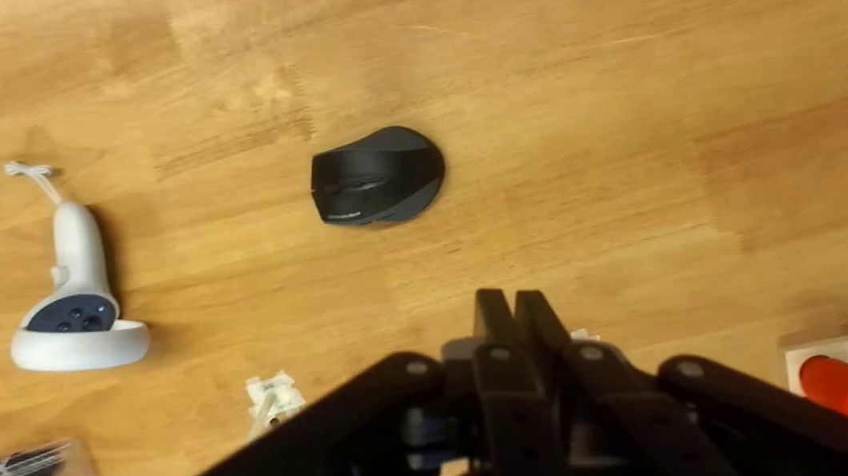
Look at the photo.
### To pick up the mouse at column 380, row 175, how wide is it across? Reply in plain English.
I'd put it at 6.8 cm.

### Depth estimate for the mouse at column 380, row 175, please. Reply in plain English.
That's 43.1 cm.

